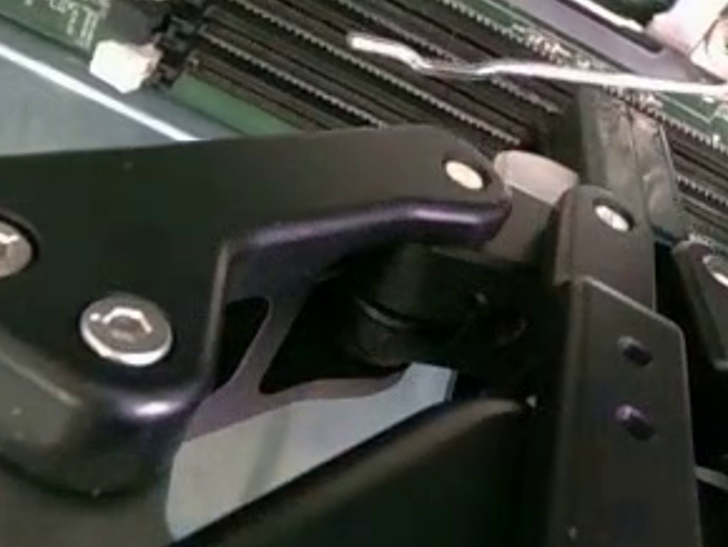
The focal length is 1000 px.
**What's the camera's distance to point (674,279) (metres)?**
Its depth is about 0.117 metres.

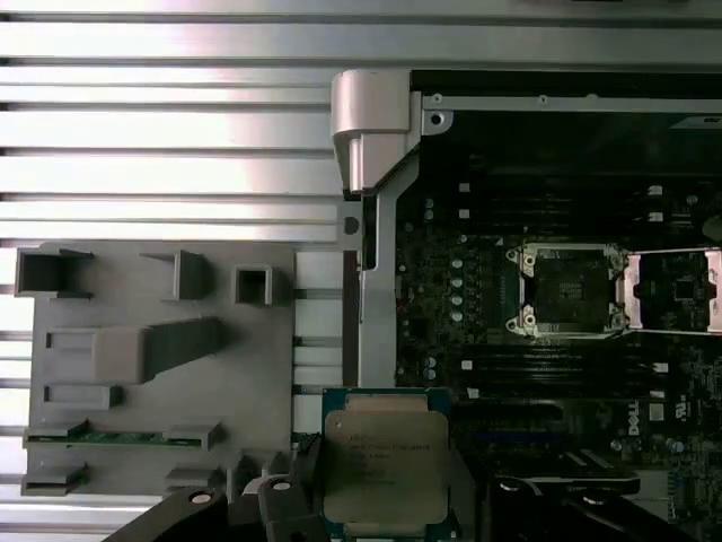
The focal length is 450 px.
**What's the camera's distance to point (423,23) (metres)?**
Its depth is about 0.386 metres.

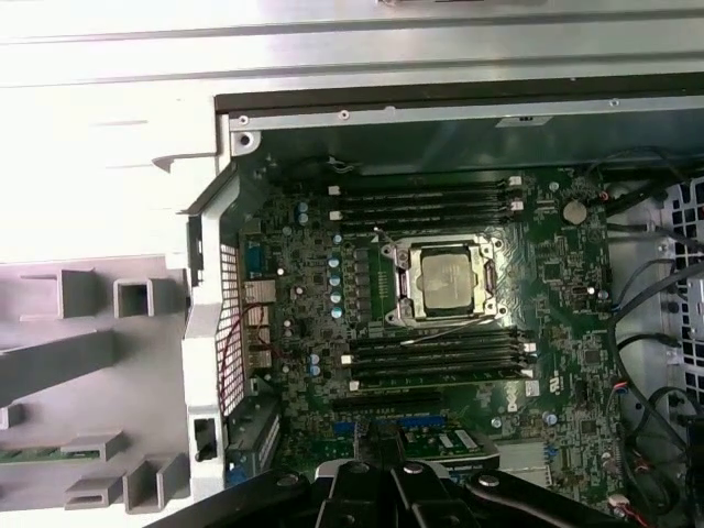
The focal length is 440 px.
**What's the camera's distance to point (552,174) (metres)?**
Its depth is about 0.369 metres.

